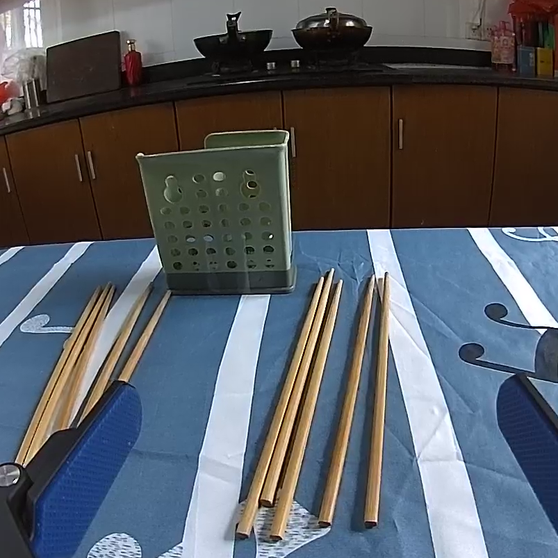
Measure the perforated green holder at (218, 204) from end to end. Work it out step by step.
Physical span ≈ 15.8 cm
Edges: (212, 133), (220, 293)
Span in pixels = √((220 - 212)² + (293 - 133)²) = 160 px
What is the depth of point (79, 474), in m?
0.073
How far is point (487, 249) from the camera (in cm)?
48.9
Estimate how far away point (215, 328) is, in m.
0.368
